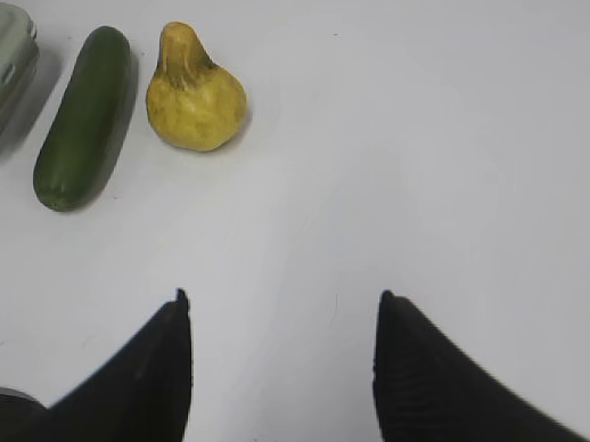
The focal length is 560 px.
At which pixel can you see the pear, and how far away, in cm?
(194, 95), 38.5 cm

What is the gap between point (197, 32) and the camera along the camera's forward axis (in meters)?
0.507

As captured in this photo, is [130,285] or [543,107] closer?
[130,285]

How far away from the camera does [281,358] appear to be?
1.126 ft

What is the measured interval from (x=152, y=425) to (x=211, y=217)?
0.314m

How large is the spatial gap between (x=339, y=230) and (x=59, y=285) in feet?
0.625

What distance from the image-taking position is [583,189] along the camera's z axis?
16.89 inches

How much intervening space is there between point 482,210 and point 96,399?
1.228ft

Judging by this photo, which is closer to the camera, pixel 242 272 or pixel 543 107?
pixel 242 272

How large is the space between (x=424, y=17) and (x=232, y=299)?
0.343m

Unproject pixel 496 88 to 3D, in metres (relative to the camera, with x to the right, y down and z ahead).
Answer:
(0.174, -0.115, 0.487)

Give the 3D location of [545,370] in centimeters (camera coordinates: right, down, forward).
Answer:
(15.4, 9.2, 34.8)

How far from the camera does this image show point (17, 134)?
42.9 cm

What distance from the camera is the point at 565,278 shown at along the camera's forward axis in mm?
385

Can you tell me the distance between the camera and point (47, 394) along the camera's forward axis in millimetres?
323

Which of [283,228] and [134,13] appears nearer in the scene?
[283,228]

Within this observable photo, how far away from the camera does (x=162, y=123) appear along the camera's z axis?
39.9cm

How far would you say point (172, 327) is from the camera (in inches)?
4.00
